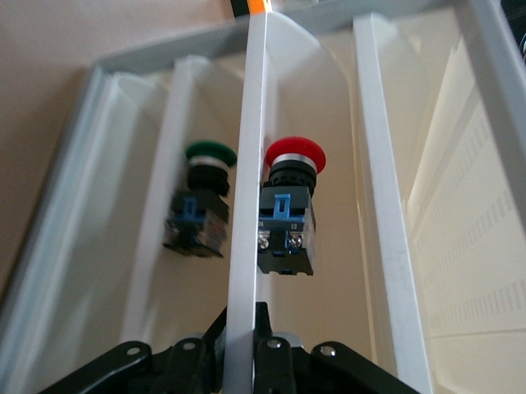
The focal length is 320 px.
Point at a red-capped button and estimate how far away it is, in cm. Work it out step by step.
Position in the image: (298, 145)
Opposite edges: (269, 149), (325, 157)
Size in the image = √((325 − 269)² + (157 − 149)²) = 57 px
Physical size ≈ 3.3 cm
Depth = focal length × physical size ÷ size in the image = 320 × 3.3 ÷ 57 = 18.5 cm
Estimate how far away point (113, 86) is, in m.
0.25
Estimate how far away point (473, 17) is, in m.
0.18
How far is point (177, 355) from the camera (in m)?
0.11
